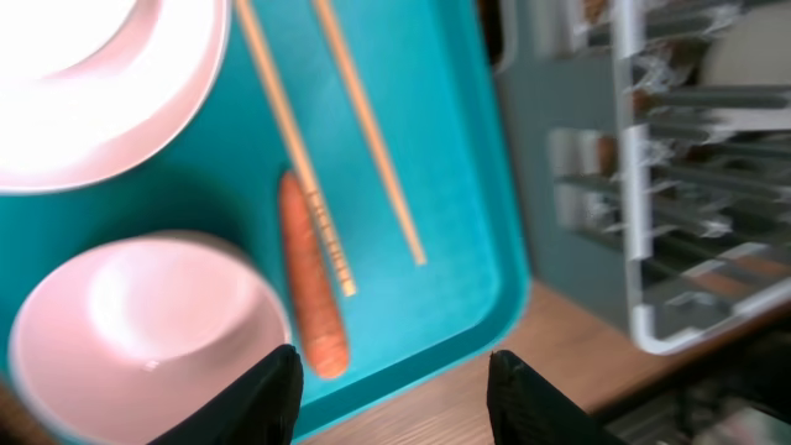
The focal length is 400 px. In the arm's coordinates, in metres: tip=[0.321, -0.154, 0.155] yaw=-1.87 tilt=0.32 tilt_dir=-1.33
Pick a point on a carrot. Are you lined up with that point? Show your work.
Carrot: pixel (323, 334)
Going straight down, the gripper lands at: (323, 206)
Gap right in the image ≈ -0.006 m
Gap up in the image ≈ -0.073 m
Image right, in the arm's axes = (cos(yaw), sin(yaw)) = (cos(-1.87), sin(-1.87)) = (-0.295, -0.956)
Image up, in the arm's axes = (-sin(yaw), cos(yaw)) = (0.956, -0.295)
Move = gap right * image right + gap up * image up = -0.006 * (-0.295, -0.956) + (-0.073) * (0.956, -0.295) = (-0.068, 0.027) m
New position = tip + move = (0.321, -0.154) + (-0.068, 0.027) = (0.253, -0.127) m
Length of the move = sqrt((-0.068)^2 + 0.027^2) = 0.073 m
Lined up (within 0.02 m)? 0.073 >= 0.02, so no
